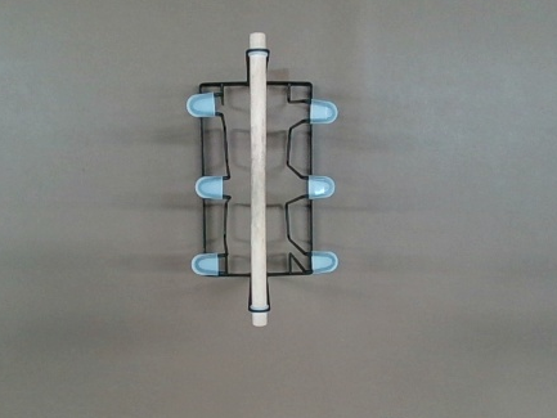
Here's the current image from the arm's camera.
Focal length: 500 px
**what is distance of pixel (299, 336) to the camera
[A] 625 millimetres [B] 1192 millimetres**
A

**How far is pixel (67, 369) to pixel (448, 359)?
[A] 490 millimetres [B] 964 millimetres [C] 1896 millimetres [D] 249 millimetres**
A

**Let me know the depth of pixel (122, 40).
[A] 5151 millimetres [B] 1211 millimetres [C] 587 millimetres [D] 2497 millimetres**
C

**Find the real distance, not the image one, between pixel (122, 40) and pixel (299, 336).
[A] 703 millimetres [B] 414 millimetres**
B

